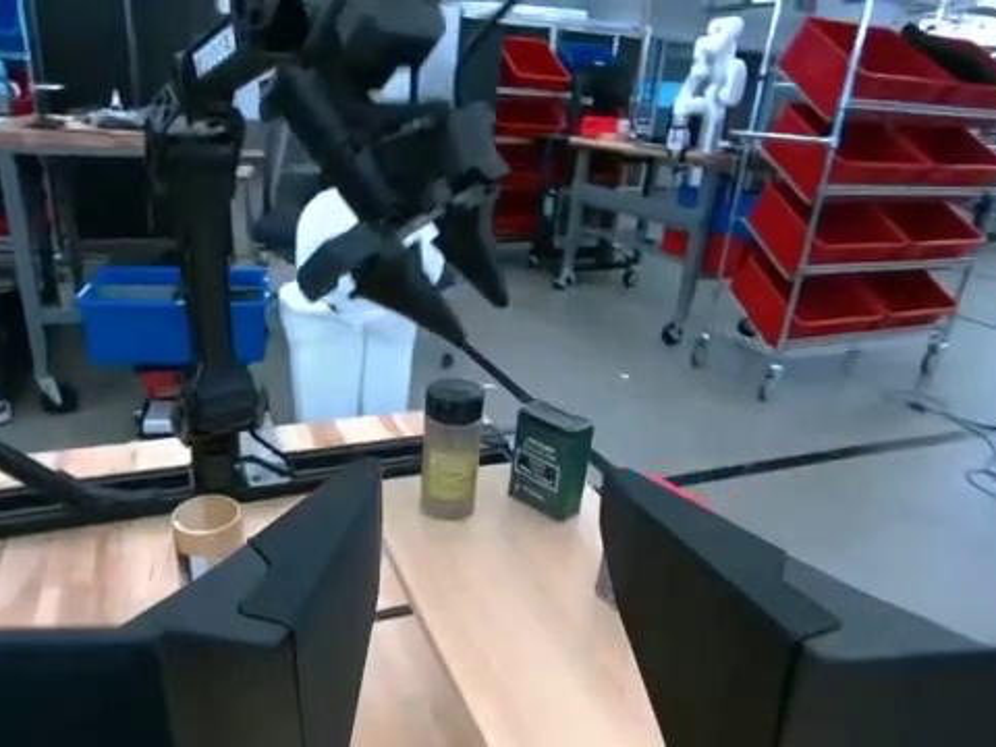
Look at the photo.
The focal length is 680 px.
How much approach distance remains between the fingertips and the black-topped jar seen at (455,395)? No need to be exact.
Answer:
15 inches
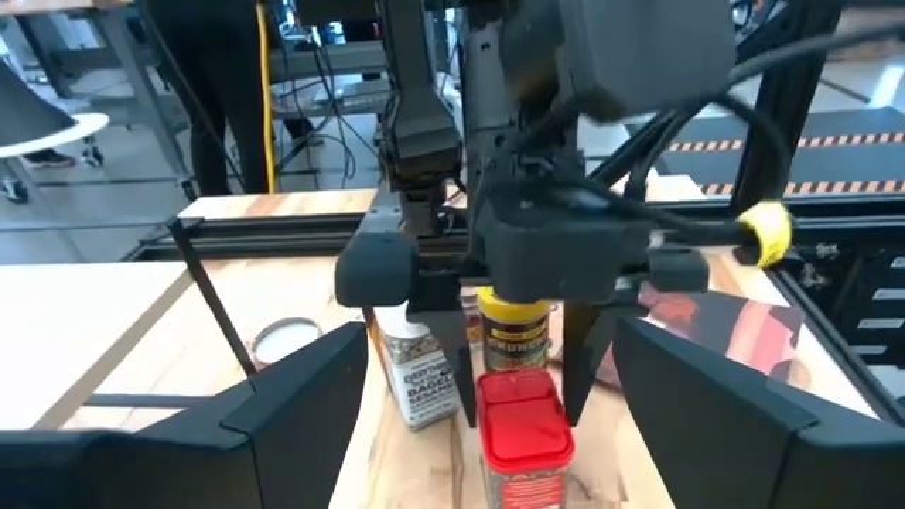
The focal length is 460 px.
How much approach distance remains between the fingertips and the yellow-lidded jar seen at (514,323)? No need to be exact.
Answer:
7 inches
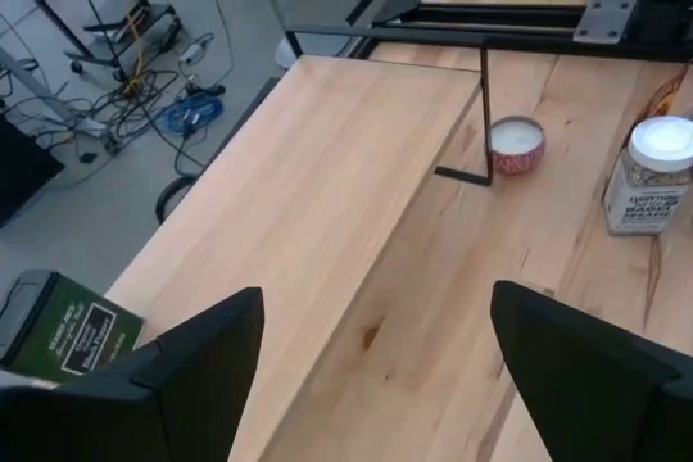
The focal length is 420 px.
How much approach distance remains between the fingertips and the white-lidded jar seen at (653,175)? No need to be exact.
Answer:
8 inches
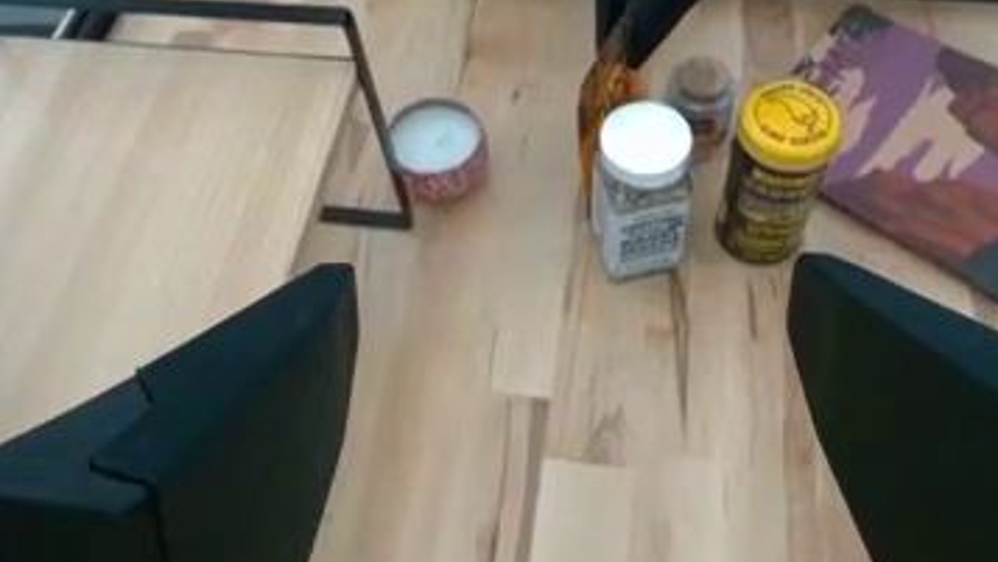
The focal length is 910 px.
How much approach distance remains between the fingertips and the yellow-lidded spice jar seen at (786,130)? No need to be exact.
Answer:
12 inches
